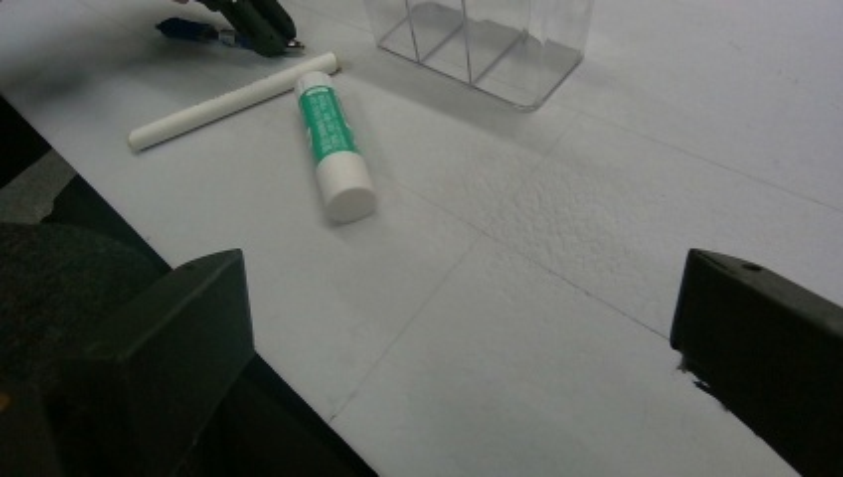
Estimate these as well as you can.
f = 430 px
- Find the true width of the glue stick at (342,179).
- 0.8 inches
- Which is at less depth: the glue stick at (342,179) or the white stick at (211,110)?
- the glue stick
